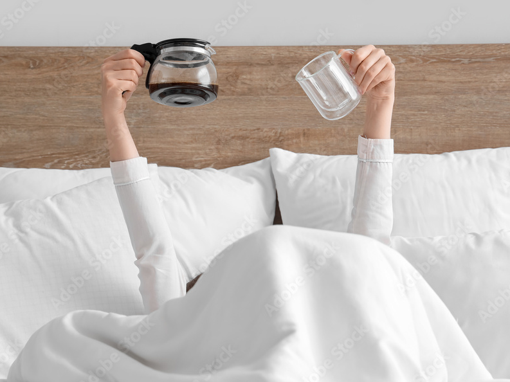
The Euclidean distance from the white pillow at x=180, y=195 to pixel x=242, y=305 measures 67 cm.
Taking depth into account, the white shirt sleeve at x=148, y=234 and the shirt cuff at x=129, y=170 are 13 cm apart.
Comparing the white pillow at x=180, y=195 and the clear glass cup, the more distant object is the white pillow.
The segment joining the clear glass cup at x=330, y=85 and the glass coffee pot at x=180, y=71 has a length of 28 cm.
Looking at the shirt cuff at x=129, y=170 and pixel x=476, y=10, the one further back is pixel x=476, y=10.
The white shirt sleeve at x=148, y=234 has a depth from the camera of 157 cm.
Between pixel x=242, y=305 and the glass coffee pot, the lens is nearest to pixel x=242, y=305.
